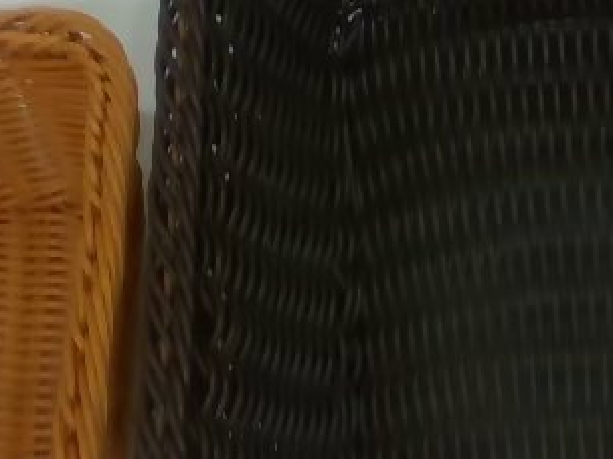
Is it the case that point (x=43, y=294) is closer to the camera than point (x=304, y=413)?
No

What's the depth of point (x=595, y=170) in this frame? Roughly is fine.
420mm

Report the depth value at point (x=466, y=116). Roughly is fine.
442mm

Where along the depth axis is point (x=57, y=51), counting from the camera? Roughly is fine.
413mm

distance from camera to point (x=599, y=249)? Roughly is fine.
409mm

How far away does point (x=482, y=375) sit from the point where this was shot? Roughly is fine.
405mm

